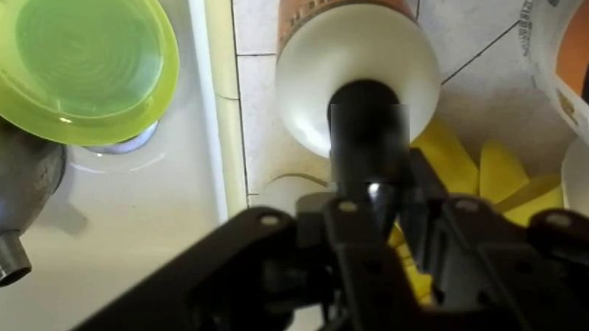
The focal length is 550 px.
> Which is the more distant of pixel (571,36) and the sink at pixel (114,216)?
the sink at pixel (114,216)
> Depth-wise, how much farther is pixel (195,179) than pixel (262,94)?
244 millimeters
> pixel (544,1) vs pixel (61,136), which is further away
pixel (61,136)
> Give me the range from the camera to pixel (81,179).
596 millimeters
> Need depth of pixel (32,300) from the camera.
644 millimeters
